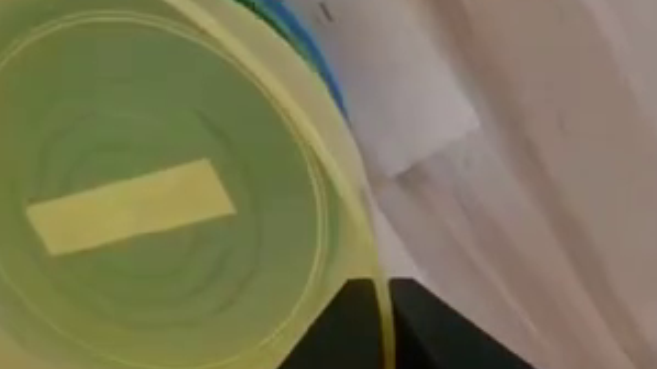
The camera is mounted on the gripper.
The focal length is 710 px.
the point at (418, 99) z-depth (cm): 22.9
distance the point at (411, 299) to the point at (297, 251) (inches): 1.7
